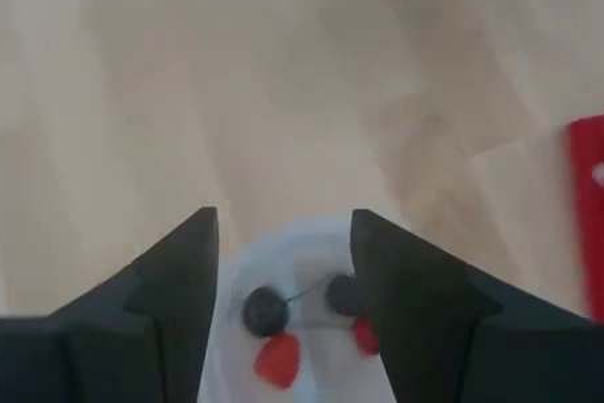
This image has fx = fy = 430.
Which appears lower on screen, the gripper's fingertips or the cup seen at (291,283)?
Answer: the cup seen at (291,283)
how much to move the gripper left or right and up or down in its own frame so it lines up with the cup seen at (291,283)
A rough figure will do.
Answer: right: 0.01 m and down: 0.09 m
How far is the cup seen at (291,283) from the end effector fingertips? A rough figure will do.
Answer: 0.14 m
